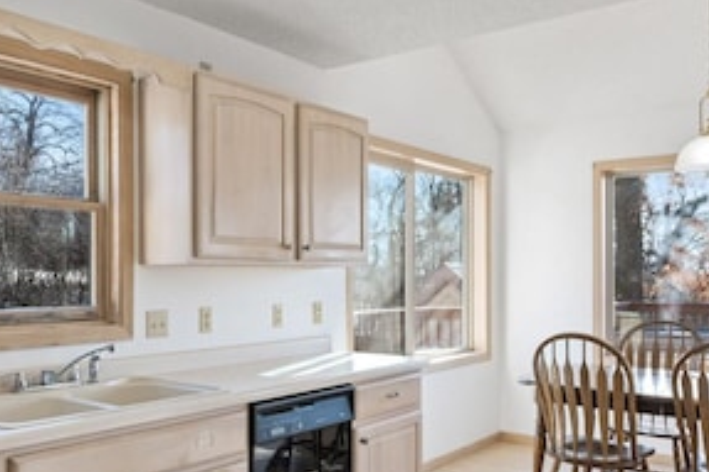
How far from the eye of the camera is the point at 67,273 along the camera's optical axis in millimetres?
2753

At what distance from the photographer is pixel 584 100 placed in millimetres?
5268

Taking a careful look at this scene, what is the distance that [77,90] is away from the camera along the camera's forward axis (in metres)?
2.81

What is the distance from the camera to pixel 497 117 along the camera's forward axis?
5.68 metres

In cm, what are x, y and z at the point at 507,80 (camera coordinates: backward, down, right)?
(-528, -108, 106)

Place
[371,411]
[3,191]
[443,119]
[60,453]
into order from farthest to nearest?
[443,119], [371,411], [3,191], [60,453]

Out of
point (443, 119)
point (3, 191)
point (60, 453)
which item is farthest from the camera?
point (443, 119)

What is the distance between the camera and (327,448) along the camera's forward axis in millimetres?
2895

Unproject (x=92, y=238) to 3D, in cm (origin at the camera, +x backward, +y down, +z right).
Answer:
(-284, 1, -104)

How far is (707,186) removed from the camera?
16.7ft

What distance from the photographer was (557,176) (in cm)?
559

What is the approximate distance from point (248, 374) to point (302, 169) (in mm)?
949

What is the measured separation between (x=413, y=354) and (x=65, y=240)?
262 cm

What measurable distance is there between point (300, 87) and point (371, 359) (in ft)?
4.73

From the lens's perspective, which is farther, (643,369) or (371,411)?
(643,369)

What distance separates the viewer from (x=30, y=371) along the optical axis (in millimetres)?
2477

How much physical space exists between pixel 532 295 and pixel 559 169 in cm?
96

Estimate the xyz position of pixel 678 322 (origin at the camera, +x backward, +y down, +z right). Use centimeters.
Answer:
(-507, 60, 220)

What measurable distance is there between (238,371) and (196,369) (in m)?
0.19

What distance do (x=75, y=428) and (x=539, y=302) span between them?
13.9 feet

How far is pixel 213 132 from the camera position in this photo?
291 centimetres

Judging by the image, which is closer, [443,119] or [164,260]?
[164,260]

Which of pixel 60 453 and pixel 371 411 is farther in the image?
pixel 371 411
